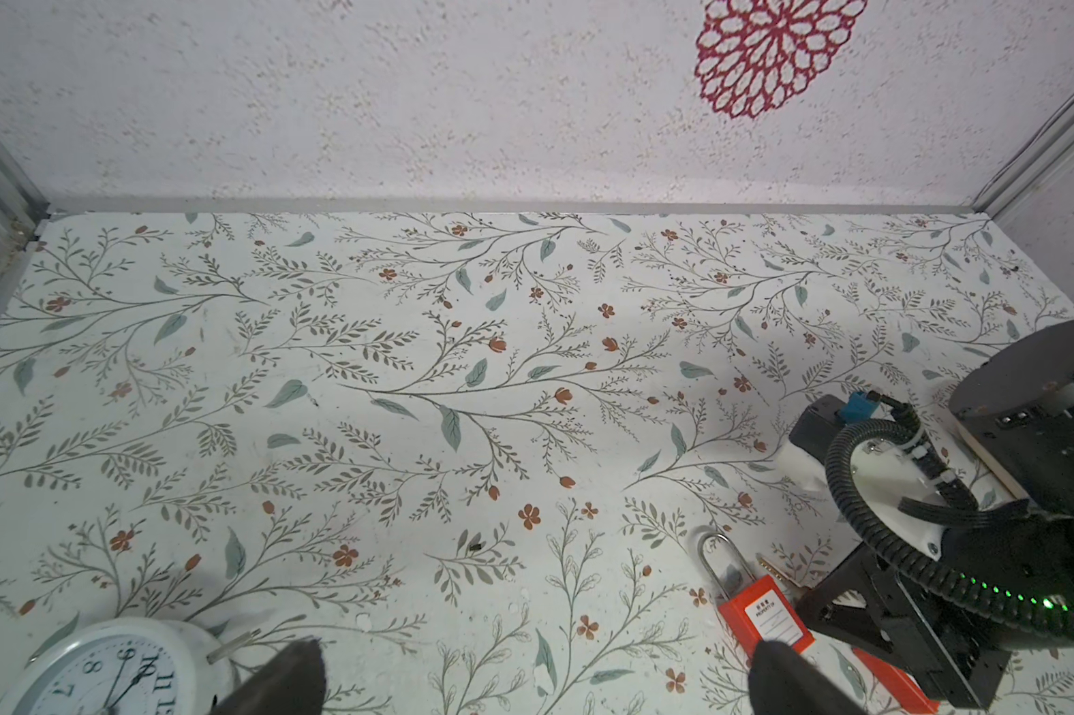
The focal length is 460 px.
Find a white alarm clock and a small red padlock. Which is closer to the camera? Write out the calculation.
White alarm clock: at (127, 682), depth ≈ 22.7 cm
Small red padlock: at (759, 614), depth ≈ 30.1 cm
Depths: 22.7 < 30.1
Closer to the camera: white alarm clock
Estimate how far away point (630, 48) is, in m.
0.449
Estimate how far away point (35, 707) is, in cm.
21.5
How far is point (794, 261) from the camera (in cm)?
53.1
